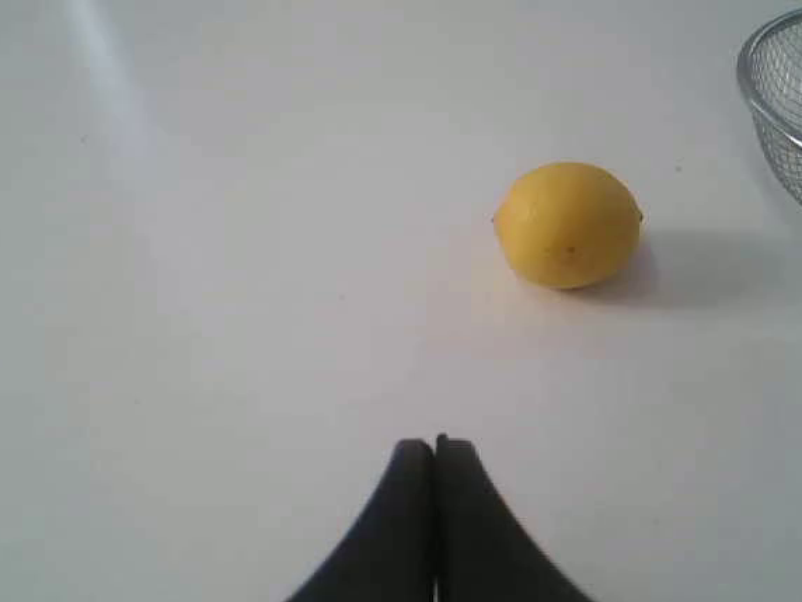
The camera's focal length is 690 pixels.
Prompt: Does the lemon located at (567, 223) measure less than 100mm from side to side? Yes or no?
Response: Yes

